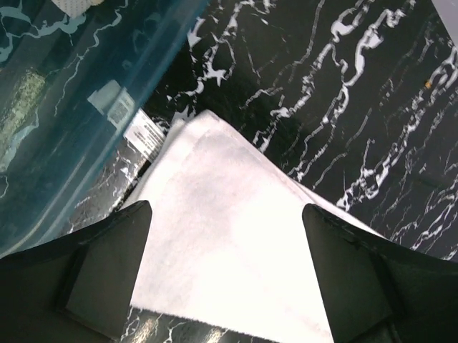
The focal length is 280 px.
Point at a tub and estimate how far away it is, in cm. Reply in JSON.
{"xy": [64, 107], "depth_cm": 21.1}
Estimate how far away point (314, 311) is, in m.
0.397
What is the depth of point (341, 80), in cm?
30.0
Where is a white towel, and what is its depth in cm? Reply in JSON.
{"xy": [229, 242], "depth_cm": 30.0}
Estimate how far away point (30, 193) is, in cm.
22.4
